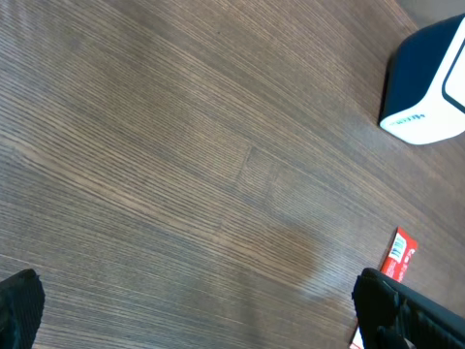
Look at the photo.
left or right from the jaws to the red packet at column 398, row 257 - right
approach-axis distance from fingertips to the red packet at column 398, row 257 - 23 cm
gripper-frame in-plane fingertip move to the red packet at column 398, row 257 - right 24 cm, down 18 cm
